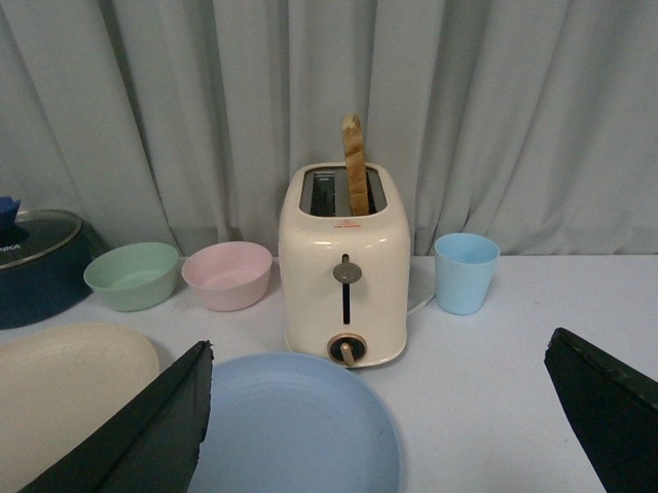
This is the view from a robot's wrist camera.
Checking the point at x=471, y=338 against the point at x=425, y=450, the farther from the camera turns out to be the point at x=471, y=338.
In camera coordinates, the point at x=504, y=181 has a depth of 533 millimetres.
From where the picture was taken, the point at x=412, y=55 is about 442 millimetres away.
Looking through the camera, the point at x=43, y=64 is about 466 millimetres away.
